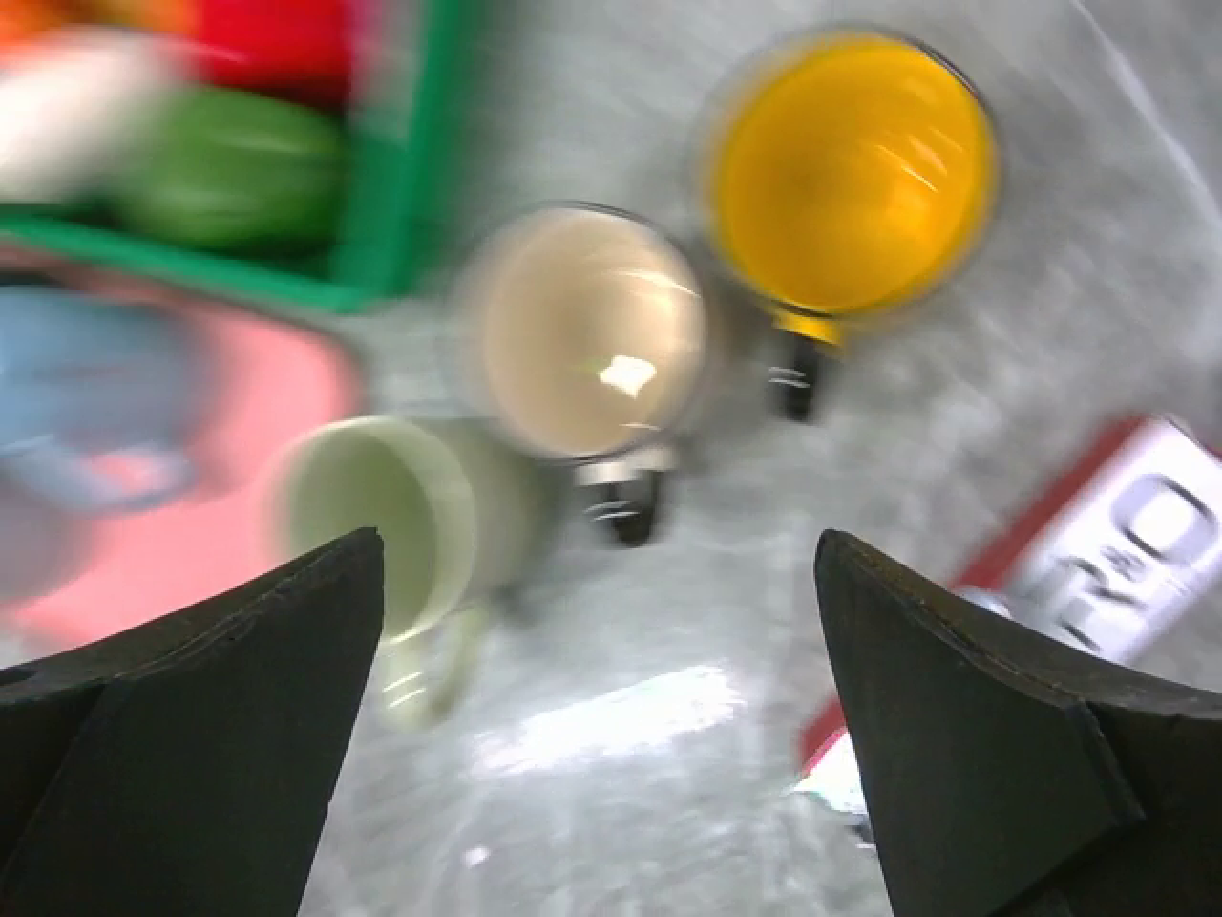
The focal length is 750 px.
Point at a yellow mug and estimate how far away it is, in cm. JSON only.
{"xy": [850, 180], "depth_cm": 30.3}
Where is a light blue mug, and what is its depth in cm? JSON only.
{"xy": [104, 377], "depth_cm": 35.8}
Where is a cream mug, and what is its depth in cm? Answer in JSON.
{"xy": [583, 306], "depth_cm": 33.5}
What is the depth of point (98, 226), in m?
0.373
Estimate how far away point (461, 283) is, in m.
0.367
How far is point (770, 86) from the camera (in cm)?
24.0
